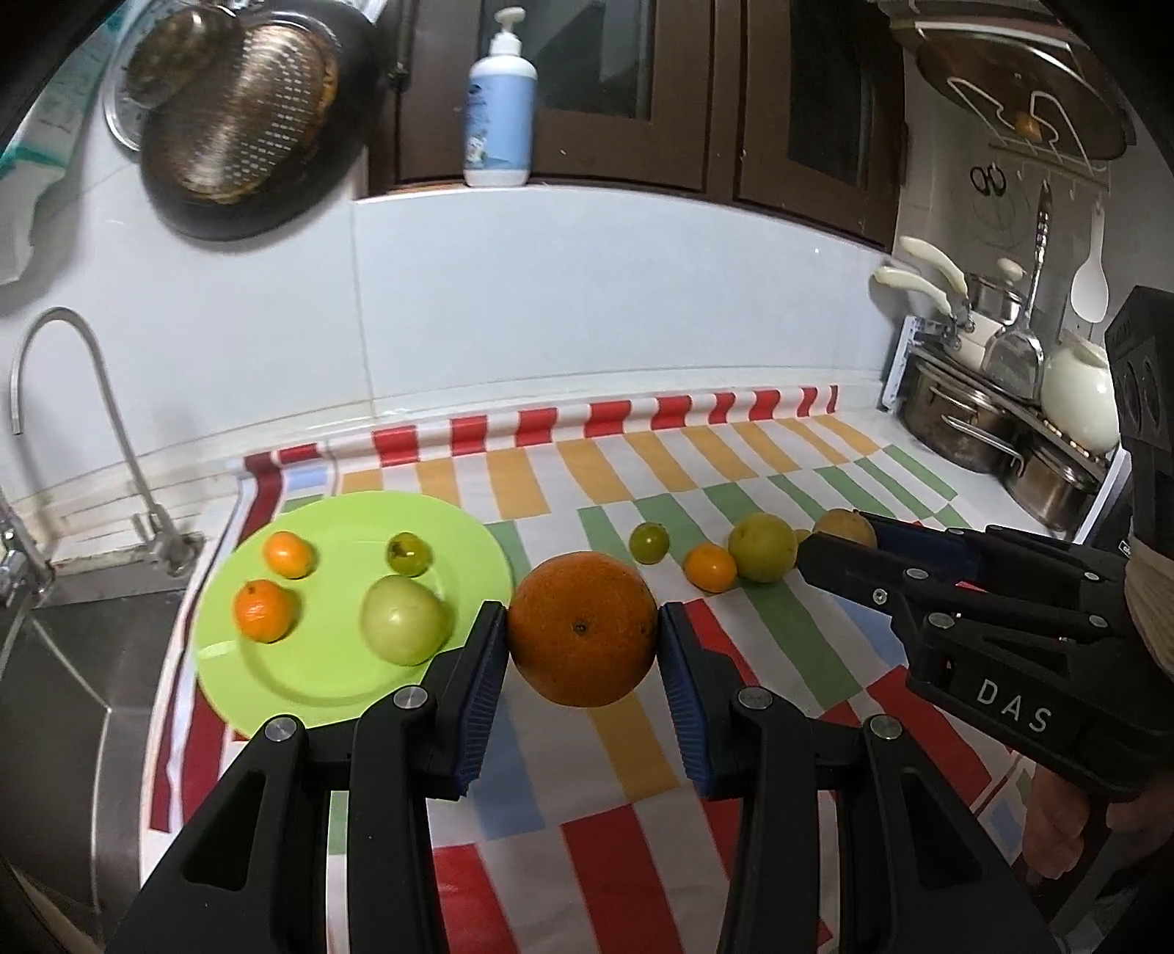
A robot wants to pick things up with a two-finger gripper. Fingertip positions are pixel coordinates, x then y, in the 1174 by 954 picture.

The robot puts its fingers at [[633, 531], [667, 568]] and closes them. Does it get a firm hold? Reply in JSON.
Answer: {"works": true}

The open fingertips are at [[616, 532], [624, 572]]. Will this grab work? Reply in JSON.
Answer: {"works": false, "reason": "slips"}

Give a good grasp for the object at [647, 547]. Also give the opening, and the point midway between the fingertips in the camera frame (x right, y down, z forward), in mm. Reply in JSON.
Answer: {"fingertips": [[610, 554], [683, 545]], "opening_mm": 56, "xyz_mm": [47, 36, 318]}

